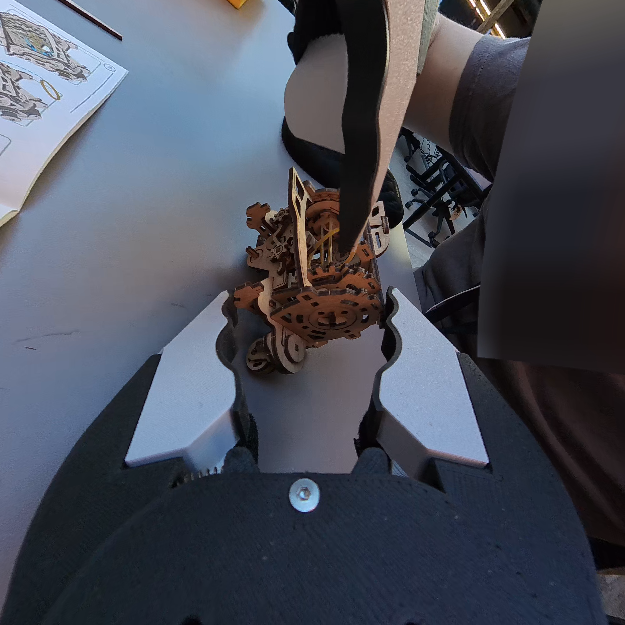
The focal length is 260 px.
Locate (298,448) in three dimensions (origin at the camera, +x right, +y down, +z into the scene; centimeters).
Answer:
(-0.8, 7.6, 14.6)

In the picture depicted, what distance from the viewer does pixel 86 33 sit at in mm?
186

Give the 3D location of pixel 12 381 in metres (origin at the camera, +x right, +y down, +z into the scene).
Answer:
(-0.109, 0.025, 0.095)

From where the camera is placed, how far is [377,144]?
0.304 feet

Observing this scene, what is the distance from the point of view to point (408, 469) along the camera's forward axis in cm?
6.7

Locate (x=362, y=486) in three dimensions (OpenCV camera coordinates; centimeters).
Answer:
(1.0, 3.4, 5.1)

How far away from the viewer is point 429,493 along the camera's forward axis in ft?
0.164

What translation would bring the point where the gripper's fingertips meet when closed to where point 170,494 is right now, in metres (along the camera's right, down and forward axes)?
(-0.027, 0.049, -0.102)

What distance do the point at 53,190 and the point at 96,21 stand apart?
170 mm

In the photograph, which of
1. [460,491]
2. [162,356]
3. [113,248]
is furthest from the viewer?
[113,248]

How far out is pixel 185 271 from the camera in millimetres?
152

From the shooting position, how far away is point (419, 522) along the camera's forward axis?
0.047m

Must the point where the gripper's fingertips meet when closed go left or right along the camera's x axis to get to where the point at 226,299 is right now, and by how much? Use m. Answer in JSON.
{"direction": "left", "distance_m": 0.039}

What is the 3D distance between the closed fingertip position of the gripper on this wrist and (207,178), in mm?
122

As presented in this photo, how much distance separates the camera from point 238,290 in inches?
4.82

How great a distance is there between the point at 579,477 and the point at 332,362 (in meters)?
0.214

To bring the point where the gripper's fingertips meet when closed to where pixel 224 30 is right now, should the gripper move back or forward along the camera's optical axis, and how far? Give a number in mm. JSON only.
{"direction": "forward", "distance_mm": 159}

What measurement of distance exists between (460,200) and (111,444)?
2976 millimetres

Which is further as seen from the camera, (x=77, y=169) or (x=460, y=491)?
(x=77, y=169)

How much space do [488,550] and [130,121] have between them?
0.856 feet

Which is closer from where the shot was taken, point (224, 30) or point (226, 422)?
point (226, 422)

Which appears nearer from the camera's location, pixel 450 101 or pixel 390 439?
pixel 390 439

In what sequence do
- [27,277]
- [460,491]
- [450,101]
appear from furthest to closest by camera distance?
[450,101] > [27,277] > [460,491]

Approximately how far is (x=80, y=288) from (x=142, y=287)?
0.93 inches

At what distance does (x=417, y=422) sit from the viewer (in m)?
0.067

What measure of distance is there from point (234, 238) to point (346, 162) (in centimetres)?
10.7

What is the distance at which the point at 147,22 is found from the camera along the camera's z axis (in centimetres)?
23.2
